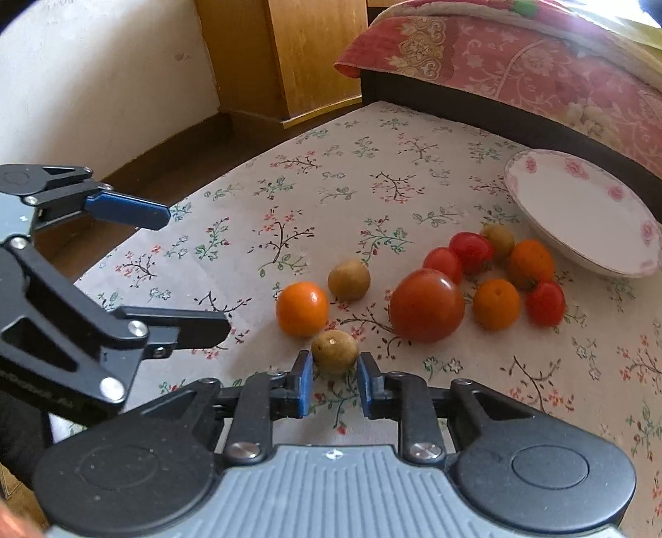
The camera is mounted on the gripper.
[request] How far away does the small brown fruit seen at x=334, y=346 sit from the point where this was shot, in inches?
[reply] Depth: 5.7 inches.
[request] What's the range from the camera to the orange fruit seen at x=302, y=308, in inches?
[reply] 6.9 inches, roughly.
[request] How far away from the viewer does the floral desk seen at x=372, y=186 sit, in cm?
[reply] 28.4 centimetres.
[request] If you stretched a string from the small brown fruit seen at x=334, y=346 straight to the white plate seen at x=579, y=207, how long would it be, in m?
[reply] Somewhere around 0.282 metres.
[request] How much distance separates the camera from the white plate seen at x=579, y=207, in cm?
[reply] Close to 22.8 centimetres.
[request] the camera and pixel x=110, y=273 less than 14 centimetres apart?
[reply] No
